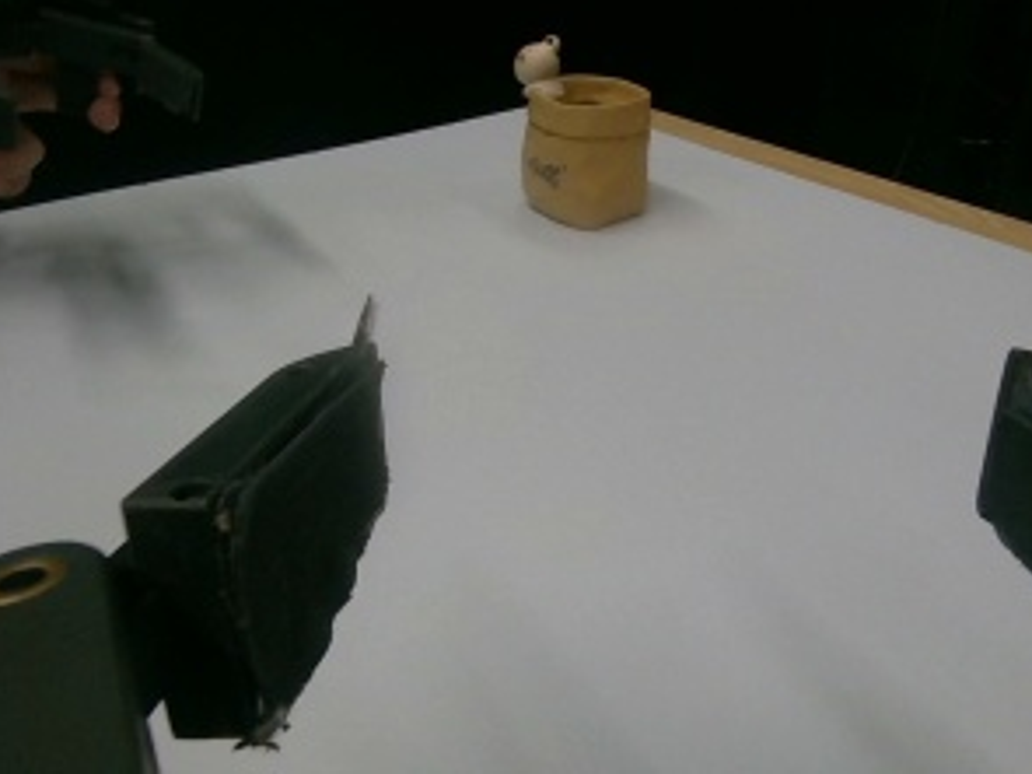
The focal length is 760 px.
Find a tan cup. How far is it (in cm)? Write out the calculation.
Pixel: (585, 148)
Endpoints: (585, 75), (585, 225)
Apparent size = 225 - 75 = 150 px
Real size ~ 9.6 cm
Depth = focal length * real size / apparent size = 760 * 9.6 / 150 = 48.6 cm
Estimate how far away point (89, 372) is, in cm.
34.1
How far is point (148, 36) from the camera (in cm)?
38.3
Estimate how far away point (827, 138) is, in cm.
179.7
